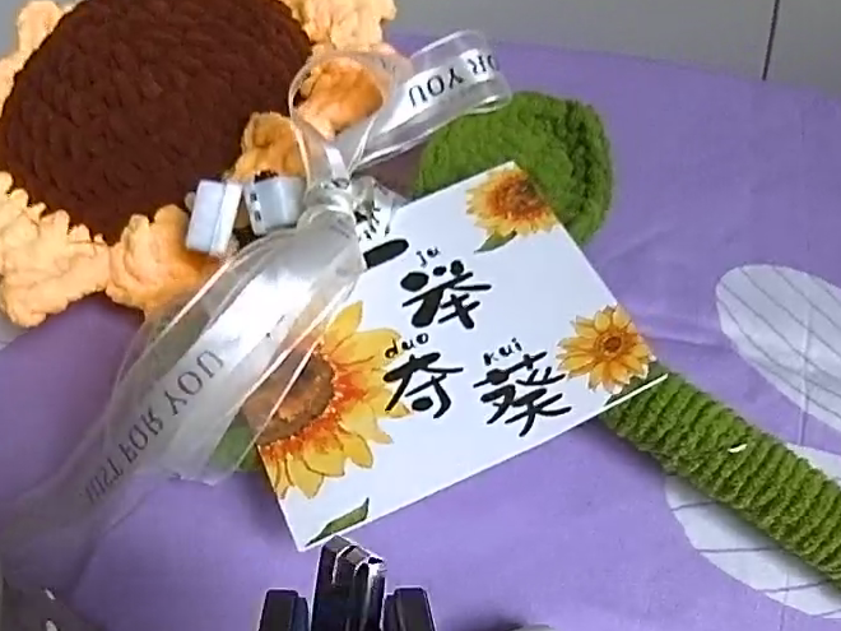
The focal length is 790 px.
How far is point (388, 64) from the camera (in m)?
0.24
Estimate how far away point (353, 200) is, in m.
0.23
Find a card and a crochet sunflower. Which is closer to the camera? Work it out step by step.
Card: pixel (482, 339), depth ≈ 21.8 cm
Crochet sunflower: pixel (149, 87), depth ≈ 25.2 cm
Compare the depths: 21.8 < 25.2
Answer: card
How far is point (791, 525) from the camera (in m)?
0.18
